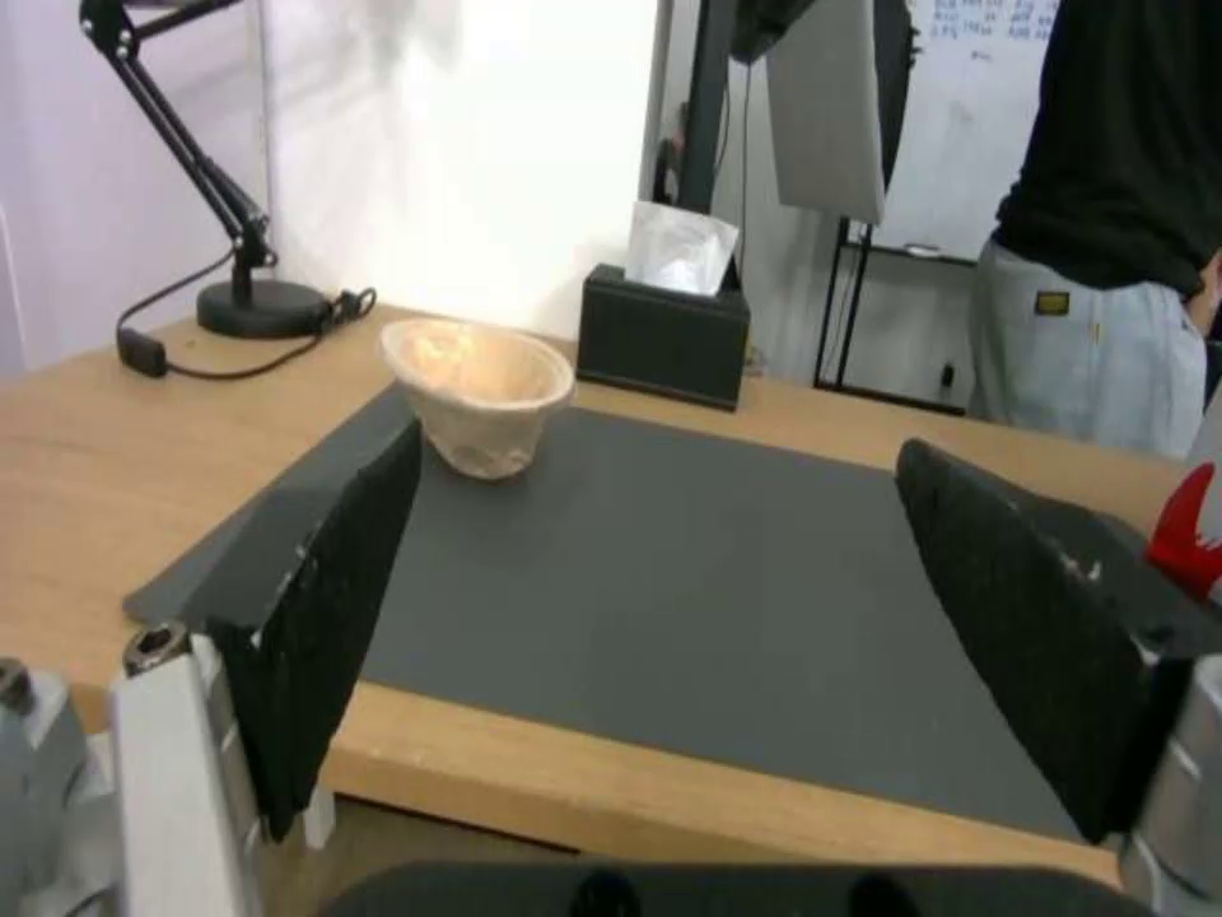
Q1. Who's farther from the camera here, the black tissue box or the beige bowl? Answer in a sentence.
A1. I'd go with the black tissue box.

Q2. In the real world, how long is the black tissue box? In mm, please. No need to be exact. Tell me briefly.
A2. Maybe 198 millimeters.

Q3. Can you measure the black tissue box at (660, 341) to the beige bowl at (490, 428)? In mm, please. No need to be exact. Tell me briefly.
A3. About 327 millimeters apart.

